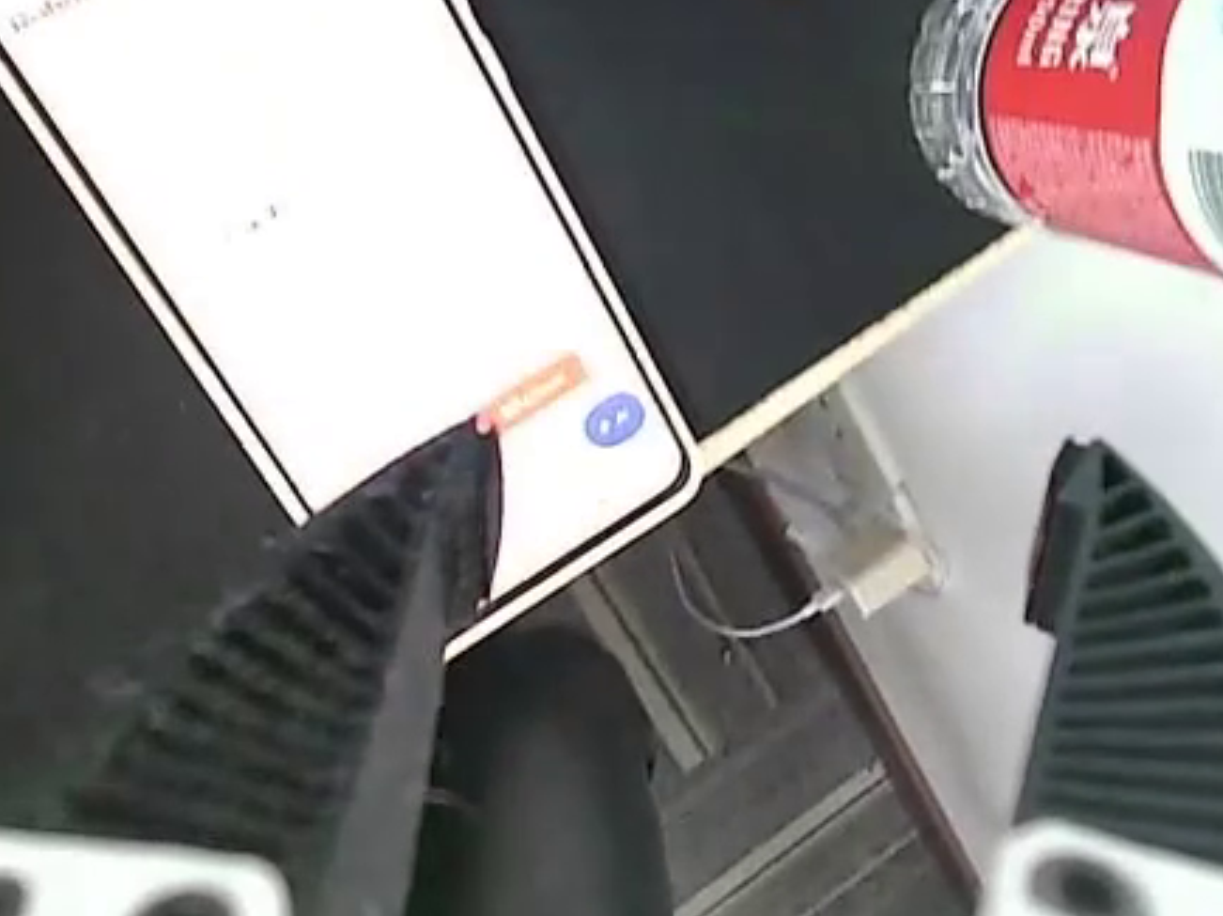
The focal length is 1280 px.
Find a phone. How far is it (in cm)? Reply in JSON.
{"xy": [288, 114], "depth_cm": 23.2}
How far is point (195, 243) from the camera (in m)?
0.232
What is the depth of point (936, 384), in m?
0.662
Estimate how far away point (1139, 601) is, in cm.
10.1
